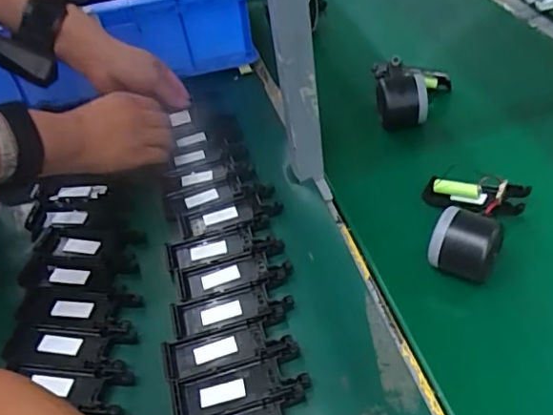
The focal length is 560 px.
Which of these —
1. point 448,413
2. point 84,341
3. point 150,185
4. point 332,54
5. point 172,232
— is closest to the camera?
point 448,413

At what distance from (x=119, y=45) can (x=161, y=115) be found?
126 millimetres

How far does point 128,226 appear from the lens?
1.933ft

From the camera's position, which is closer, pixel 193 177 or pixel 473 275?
pixel 473 275

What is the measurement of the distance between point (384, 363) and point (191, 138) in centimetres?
38.6

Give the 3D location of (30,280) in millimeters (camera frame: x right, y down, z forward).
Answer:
(-233, 72, 547)

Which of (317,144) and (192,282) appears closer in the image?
(192,282)

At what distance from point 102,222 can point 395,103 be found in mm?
362

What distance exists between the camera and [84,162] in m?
0.559

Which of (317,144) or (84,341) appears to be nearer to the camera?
(84,341)

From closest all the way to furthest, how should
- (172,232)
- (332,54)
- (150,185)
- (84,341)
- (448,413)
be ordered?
1. (448,413)
2. (84,341)
3. (172,232)
4. (150,185)
5. (332,54)

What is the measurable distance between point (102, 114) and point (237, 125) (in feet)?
0.577

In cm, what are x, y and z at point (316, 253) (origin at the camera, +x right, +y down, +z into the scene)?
(3.9, 4.5, 53.8)

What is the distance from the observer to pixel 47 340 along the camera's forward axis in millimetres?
491

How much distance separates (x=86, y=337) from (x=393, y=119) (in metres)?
0.436

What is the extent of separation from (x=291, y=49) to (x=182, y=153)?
22.0 cm

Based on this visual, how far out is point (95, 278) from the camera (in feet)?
1.801

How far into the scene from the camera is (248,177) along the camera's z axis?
62.2 centimetres

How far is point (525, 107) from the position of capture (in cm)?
70.0

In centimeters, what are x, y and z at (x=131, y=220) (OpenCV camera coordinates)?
(-14.9, 1.6, 59.4)

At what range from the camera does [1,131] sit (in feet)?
1.594

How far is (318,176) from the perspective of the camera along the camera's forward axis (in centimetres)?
61.9

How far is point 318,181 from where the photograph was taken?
0.622 meters
